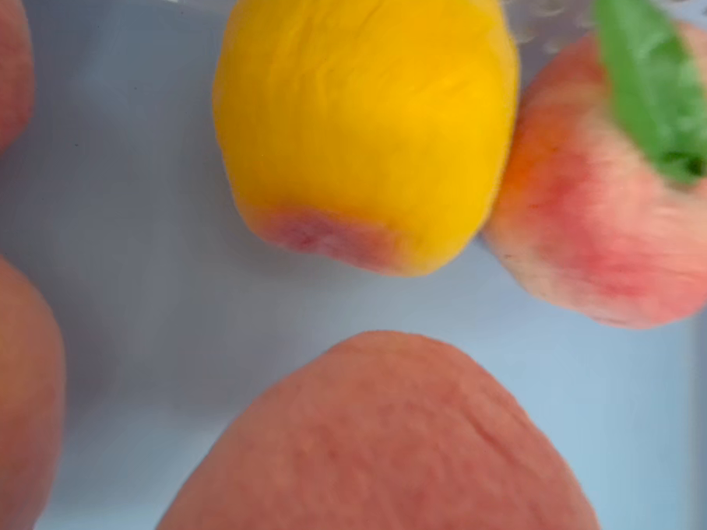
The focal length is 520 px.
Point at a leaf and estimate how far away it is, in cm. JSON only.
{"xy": [659, 100], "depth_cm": 11.5}
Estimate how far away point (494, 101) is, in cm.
10.8
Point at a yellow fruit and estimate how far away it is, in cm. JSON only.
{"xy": [369, 55], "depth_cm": 9.9}
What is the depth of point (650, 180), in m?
0.12
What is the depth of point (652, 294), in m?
0.13
